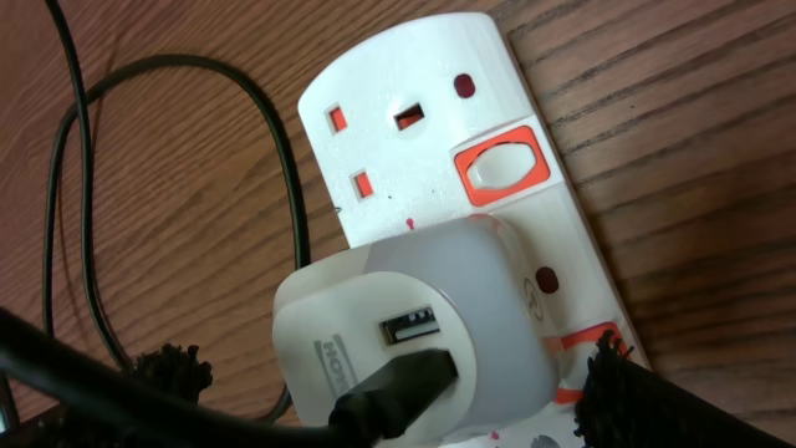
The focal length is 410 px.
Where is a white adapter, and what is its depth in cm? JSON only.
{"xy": [427, 290], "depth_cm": 7.9}
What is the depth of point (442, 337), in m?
0.079
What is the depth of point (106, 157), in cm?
23.0
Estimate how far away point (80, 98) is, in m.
0.218
